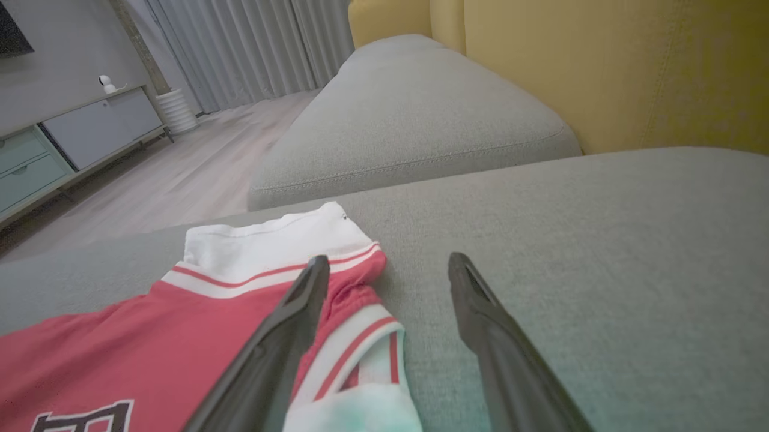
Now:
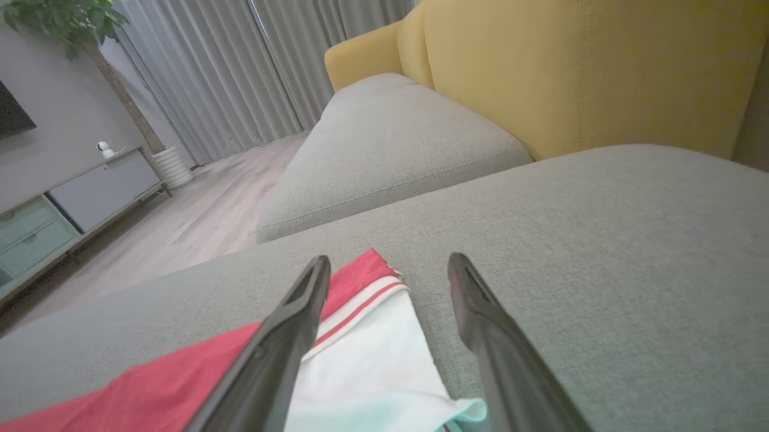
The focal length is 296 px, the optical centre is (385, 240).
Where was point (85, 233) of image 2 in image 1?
[80, 170]
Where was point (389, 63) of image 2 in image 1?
[418, 23]
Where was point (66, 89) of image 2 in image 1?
[70, 14]
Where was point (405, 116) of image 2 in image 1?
[433, 79]
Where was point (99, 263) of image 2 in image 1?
[92, 204]
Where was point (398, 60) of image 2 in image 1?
[428, 21]
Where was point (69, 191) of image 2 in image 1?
[65, 124]
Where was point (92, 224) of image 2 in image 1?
[88, 162]
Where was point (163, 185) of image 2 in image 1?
[165, 129]
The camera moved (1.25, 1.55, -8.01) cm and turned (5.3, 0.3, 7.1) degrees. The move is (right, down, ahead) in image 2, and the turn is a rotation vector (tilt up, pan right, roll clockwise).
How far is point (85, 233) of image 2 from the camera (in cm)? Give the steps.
Same point in image 1: (80, 170)
Lens distortion: too large to triangulate
Depth ≈ 186.8 cm
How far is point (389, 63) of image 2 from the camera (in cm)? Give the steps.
Same point in image 1: (418, 23)
Lens distortion: small
With the camera's turn undone = (418, 23) rotated by (-5.3, -0.3, -7.1) degrees = (391, 60)
Shift in y = 60 − 63 = -3 px, too small to triangulate
Depth ≈ 242.0 cm
